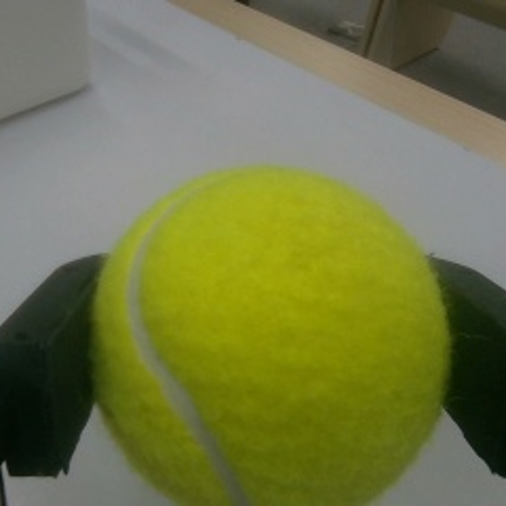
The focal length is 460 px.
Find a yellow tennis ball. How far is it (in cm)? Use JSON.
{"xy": [273, 342], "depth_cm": 6.8}
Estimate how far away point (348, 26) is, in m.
2.009
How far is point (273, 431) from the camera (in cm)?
6.7
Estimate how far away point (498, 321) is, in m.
0.073
